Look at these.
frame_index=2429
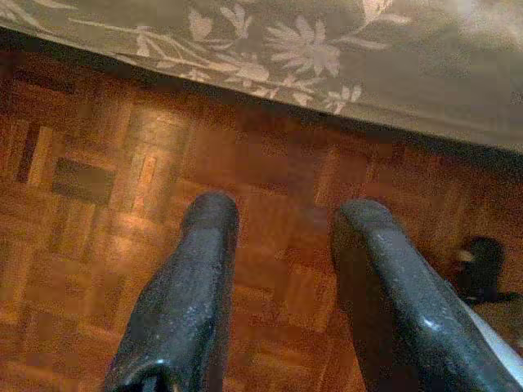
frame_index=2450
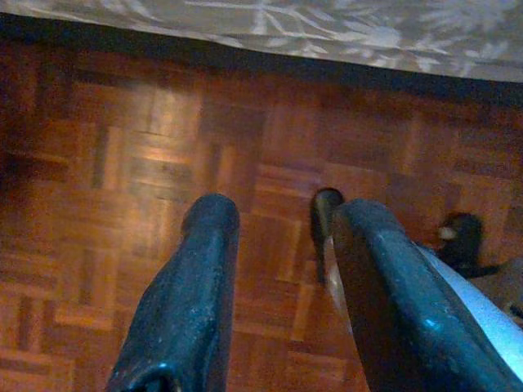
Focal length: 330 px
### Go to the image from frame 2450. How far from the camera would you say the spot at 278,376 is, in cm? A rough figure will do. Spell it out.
seventy-one centimetres

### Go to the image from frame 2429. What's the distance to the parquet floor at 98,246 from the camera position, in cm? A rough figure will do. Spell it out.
sixty-eight centimetres

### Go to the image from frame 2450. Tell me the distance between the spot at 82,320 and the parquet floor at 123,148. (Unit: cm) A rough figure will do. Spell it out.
thirty-eight centimetres

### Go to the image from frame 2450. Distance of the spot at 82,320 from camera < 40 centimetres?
no

